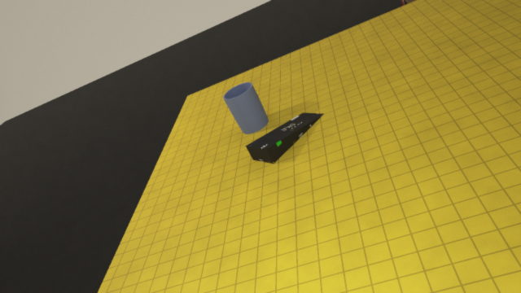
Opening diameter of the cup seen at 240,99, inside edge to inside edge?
6.2 centimetres
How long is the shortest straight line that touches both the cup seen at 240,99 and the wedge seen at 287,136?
6.6 centimetres
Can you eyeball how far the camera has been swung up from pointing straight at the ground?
63°
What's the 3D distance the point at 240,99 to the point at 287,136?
14.8 centimetres
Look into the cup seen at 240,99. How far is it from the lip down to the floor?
8.3 centimetres
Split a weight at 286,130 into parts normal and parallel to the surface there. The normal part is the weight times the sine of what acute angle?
78°
